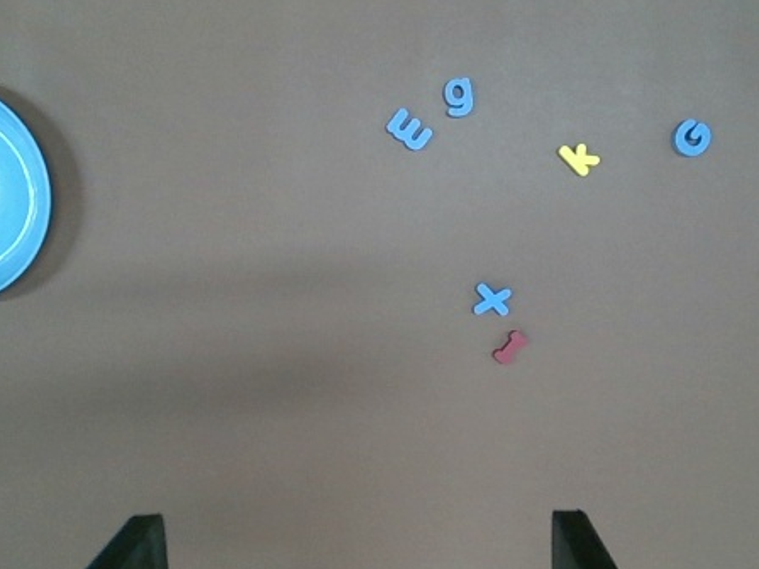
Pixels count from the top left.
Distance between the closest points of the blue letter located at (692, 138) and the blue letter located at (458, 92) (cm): 18.3
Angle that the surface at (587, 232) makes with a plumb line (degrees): 90
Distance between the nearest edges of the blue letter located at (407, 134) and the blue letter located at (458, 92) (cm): 2.1
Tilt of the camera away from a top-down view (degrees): 8
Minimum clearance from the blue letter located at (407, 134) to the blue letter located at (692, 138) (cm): 21.6
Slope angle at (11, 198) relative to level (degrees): 2
